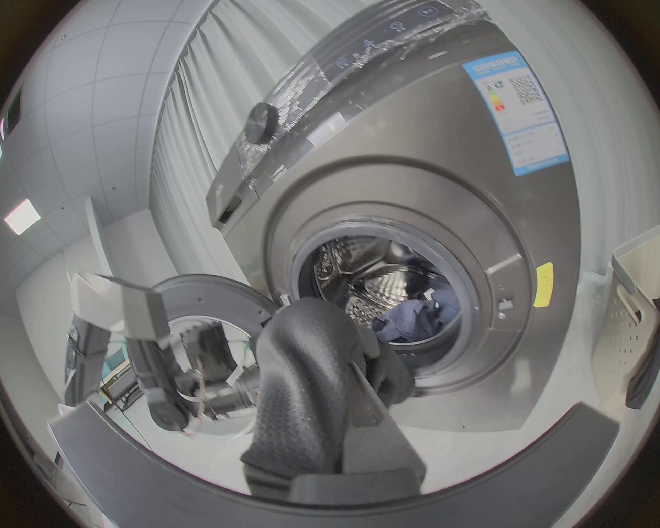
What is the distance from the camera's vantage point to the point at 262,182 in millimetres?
249

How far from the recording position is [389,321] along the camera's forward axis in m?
0.393

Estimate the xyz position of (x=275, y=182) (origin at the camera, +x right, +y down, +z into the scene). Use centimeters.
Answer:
(-7.9, -11.7, 23.7)

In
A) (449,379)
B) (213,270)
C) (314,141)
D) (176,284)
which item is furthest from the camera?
(213,270)

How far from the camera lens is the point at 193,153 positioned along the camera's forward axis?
1135 millimetres

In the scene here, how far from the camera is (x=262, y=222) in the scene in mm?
294

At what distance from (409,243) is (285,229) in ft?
0.637

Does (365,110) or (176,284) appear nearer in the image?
(365,110)

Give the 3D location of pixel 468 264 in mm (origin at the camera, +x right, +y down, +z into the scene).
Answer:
(151, 1, 167)

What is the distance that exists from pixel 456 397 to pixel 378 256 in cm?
41.4

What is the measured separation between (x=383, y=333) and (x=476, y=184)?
36.6cm

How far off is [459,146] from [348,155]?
110 mm

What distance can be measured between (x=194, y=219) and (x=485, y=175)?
7.098ft

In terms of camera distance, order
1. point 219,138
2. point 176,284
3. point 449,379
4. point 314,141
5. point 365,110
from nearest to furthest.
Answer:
point 365,110, point 314,141, point 449,379, point 176,284, point 219,138

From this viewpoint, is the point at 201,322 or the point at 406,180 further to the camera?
the point at 201,322

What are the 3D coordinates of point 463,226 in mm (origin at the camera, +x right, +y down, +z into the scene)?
(135, -38, 154)

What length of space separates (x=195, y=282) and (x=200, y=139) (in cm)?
144.0

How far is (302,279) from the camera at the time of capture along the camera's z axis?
0.341 m

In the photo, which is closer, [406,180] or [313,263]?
[406,180]

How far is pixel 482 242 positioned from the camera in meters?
0.148

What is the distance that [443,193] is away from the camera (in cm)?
14.9

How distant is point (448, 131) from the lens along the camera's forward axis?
116mm

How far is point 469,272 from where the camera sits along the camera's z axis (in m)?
0.169
